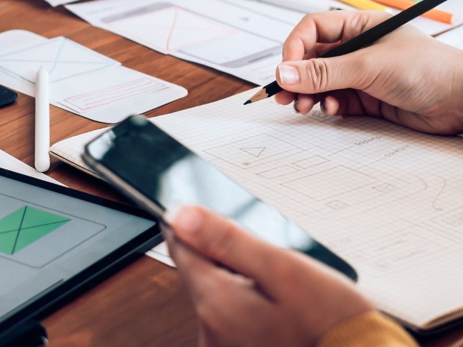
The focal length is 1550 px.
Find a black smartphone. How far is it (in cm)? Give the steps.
Position in the image: (191, 184)
Opposite edges: (92, 140), (357, 273)
Apparent size = sqrt((357 - 92)**2 + (273 - 140)**2) = 297 px
Actual size ~ 13.7 cm
Distance = focal length * actual size / apparent size = 1550 * 13.7 / 297 = 71.5 cm
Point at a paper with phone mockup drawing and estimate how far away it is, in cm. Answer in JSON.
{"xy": [266, 24], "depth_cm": 101.2}
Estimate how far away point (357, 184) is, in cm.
78.2
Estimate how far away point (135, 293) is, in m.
0.732
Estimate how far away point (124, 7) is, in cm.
104.2
